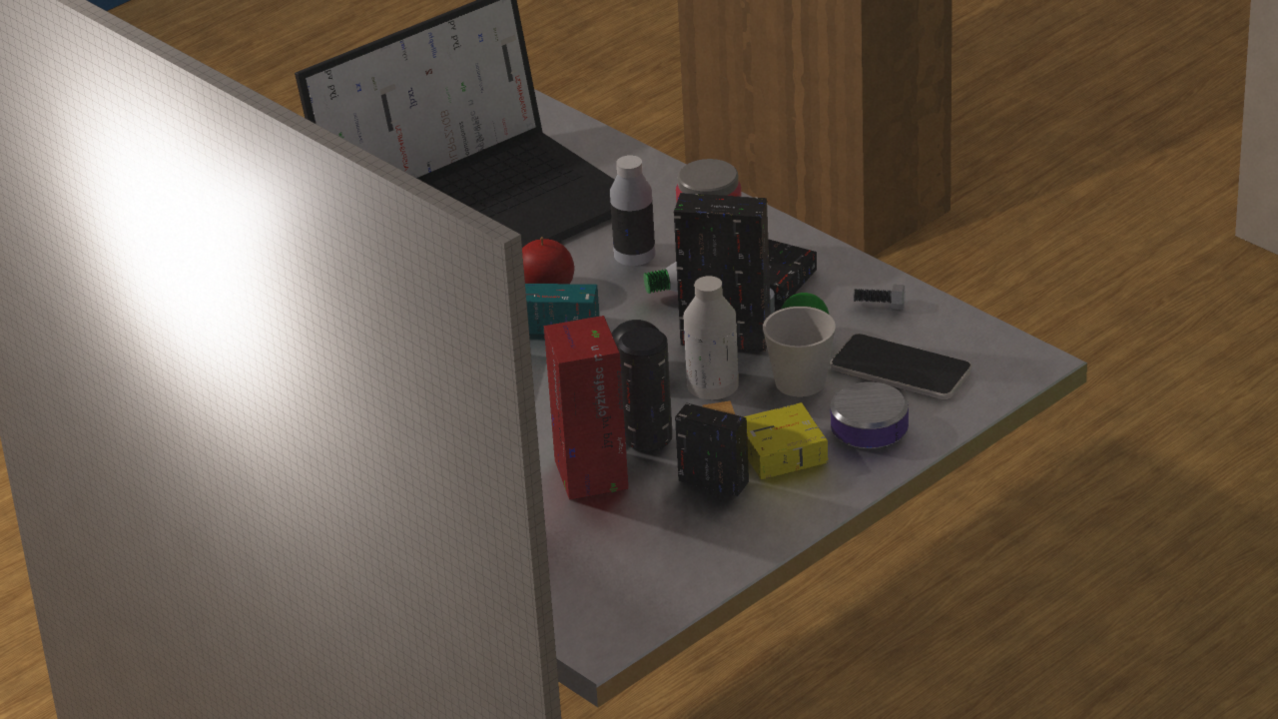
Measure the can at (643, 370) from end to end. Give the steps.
True span ≈ 14.0 cm
Opposite edges: (641, 327), (649, 450)
Span in the image = sqrt((649 - 641)^2 + (450 - 327)^2) = 123 px
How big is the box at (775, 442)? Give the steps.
True span ≈ 8.2 cm
Opposite edges: (748, 449), (820, 431)
Span in the image = sqrt((820 - 748)^2 + (449 - 431)^2) = 74 px
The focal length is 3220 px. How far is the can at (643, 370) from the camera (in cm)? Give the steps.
Depth = focal length * true span / span in the image = 3220 * 14.0 / 123 = 366.5 cm
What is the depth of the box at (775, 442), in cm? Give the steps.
Depth = focal length * true span / span in the image = 3220 * 8.2 / 74 = 356.8 cm
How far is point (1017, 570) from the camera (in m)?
4.506
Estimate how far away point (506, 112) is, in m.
4.016
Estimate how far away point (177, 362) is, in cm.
338.7
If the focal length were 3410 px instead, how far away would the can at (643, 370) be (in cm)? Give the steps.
Depth = focal length * true span / span in the image = 3410 * 14.0 / 123 = 388.1 cm
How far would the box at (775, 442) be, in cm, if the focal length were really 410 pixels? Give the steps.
Depth = focal length * true span / span in the image = 410 * 8.2 / 74 = 45.4 cm
